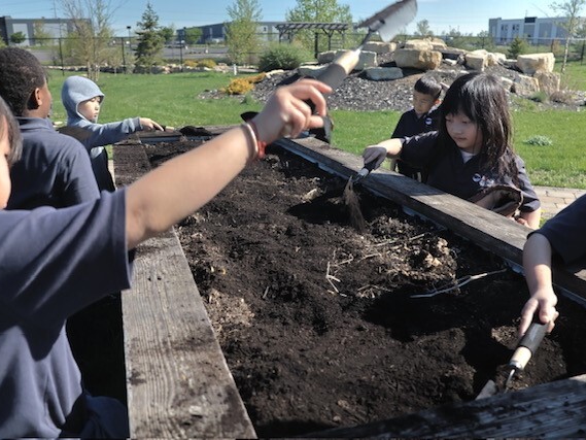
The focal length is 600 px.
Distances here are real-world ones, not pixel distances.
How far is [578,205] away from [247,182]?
2.77m

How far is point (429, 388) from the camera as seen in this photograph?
1850 millimetres

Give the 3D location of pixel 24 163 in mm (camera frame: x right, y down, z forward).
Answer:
(-1136, -240, 2570)

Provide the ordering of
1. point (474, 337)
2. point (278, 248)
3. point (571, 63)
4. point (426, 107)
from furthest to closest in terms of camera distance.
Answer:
point (571, 63) → point (426, 107) → point (278, 248) → point (474, 337)

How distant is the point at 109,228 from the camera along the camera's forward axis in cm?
119

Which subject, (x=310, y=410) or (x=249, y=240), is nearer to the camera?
(x=310, y=410)

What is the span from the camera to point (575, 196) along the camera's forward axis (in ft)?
21.4

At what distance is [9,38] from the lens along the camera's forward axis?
5167 cm

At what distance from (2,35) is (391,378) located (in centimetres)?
5318

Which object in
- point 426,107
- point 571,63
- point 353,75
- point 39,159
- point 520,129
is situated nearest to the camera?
point 39,159

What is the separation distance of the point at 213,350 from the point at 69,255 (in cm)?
65

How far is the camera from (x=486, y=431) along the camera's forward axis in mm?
1363

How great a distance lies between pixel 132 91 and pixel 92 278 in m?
22.6

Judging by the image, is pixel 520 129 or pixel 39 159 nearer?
pixel 39 159

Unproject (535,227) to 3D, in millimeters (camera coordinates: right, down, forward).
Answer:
(1430, 43, 3531)

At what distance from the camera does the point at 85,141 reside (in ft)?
13.4

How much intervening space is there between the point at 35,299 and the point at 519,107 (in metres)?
16.6

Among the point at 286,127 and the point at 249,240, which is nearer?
the point at 286,127

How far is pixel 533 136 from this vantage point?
10473 mm

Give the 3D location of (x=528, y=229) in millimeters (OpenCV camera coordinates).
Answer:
(1148, 45, 2910)

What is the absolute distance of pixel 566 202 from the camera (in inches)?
244

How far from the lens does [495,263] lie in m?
2.77

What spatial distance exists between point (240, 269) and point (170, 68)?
35606 millimetres
